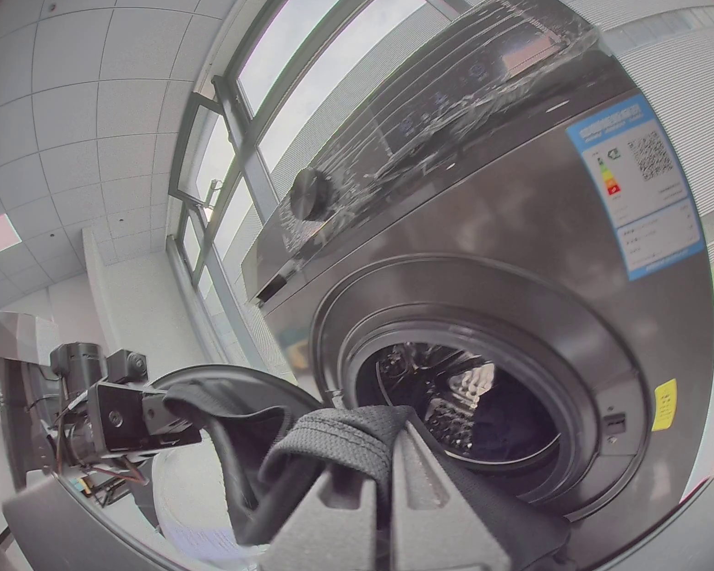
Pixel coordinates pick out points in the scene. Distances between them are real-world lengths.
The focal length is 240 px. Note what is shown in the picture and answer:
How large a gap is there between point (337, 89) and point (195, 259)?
124.38 inches

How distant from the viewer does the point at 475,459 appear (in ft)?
1.068

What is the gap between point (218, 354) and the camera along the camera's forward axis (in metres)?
3.263

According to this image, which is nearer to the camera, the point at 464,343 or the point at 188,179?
the point at 464,343

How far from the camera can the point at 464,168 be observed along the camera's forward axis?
152 millimetres

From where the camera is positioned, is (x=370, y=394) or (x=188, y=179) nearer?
(x=370, y=394)

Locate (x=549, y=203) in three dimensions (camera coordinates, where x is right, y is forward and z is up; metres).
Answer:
(0.126, 0.124, 0.056)

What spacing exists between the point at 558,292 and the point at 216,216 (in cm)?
278.4

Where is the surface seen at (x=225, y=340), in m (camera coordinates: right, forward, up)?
(-1.930, 3.203, -0.783)

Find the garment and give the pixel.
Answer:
(339, 436)

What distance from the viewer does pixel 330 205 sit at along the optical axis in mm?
241

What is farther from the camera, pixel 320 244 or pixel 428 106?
pixel 320 244

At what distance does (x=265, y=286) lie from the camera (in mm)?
383

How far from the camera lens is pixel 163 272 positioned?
3.275 meters

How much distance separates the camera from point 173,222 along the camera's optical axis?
10.413 feet

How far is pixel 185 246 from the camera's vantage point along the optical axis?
3.427 m

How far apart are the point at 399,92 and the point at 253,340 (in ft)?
9.276

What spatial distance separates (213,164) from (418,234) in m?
2.650
